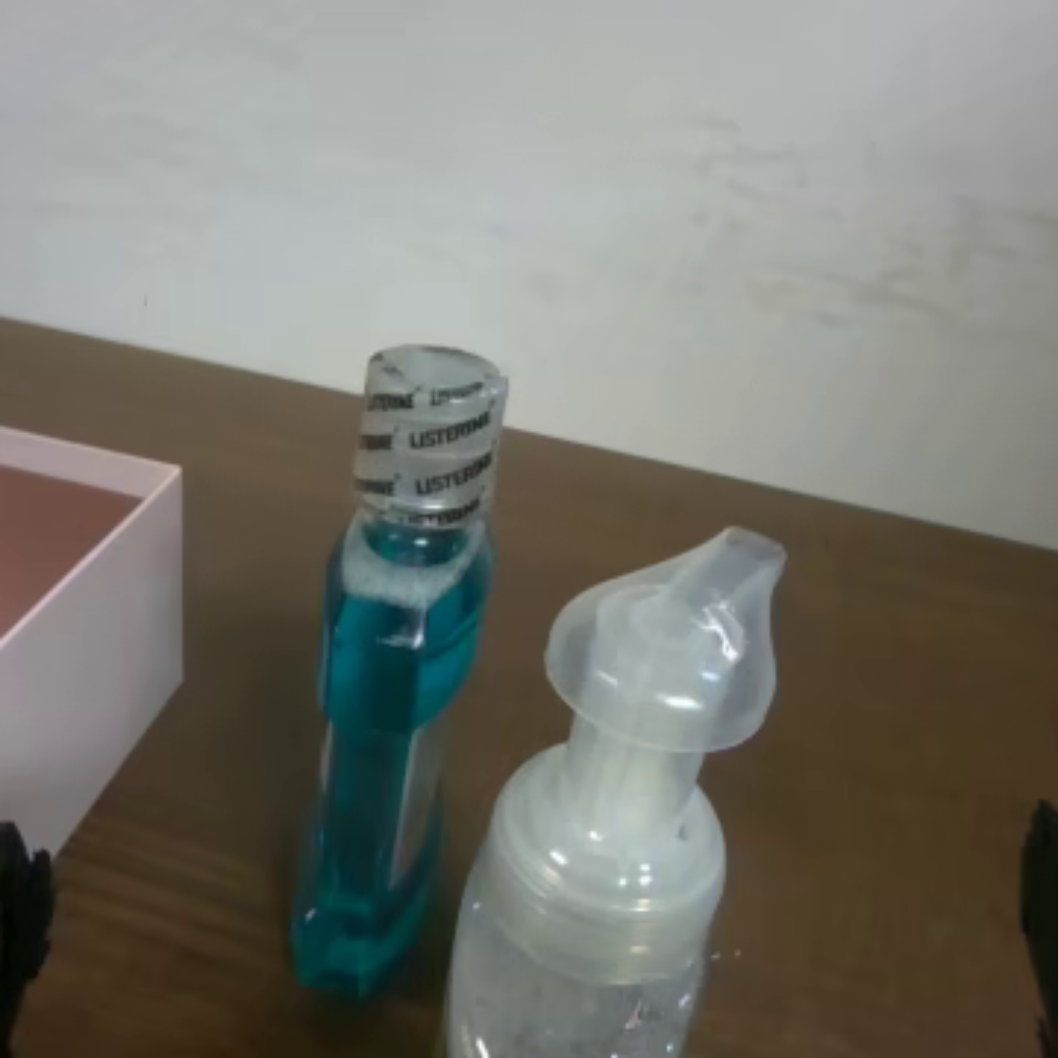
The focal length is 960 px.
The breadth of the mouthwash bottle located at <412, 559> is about 3.2 cm.
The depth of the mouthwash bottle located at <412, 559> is 21.2 cm.
